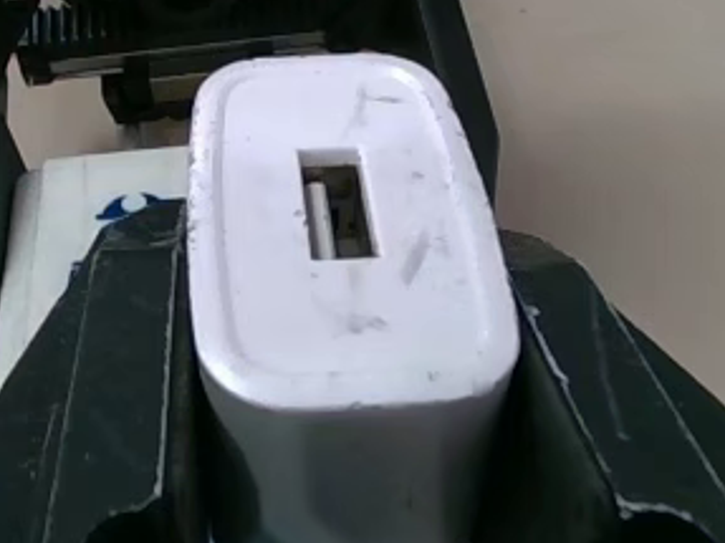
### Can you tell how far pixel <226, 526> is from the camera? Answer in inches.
3.1 inches.

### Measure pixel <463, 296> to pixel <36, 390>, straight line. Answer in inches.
1.2 inches.

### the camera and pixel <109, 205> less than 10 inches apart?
Yes.

